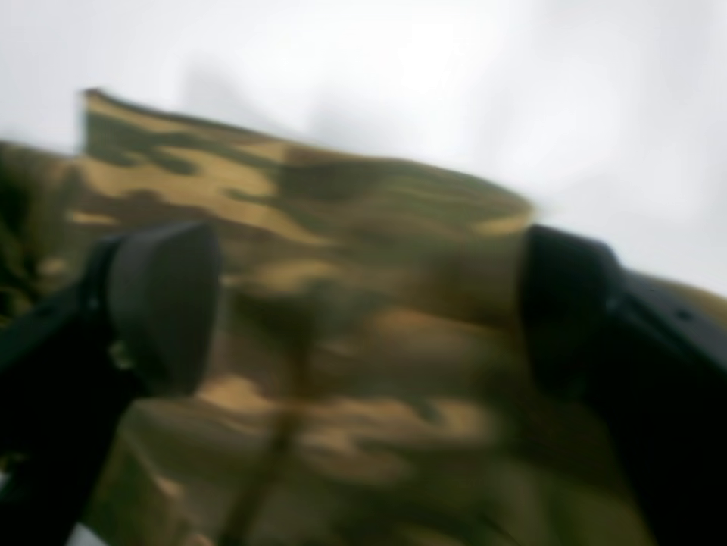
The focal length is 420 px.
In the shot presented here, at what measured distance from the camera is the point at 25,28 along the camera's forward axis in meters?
0.24

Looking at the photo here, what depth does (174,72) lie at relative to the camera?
0.621ft

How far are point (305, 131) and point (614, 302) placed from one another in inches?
4.87

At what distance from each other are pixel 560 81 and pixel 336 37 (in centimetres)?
8.1

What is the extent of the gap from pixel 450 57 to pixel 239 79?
8.9 cm

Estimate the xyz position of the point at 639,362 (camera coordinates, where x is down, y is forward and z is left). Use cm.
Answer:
(1.3, 6.2, -4.1)

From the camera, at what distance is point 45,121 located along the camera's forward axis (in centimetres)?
23.0

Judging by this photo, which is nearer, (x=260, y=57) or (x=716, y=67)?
(x=716, y=67)

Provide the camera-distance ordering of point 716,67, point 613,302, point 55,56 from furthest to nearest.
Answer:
1. point 55,56
2. point 716,67
3. point 613,302

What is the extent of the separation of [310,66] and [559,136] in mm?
94

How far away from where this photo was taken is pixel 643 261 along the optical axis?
4.50 inches

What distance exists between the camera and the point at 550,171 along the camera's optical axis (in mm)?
124

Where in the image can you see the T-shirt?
[347,364]

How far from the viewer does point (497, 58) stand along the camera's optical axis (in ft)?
0.43

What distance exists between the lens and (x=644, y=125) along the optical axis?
0.11 metres

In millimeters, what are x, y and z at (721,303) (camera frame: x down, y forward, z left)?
(8, 107, -93)

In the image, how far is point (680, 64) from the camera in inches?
4.34
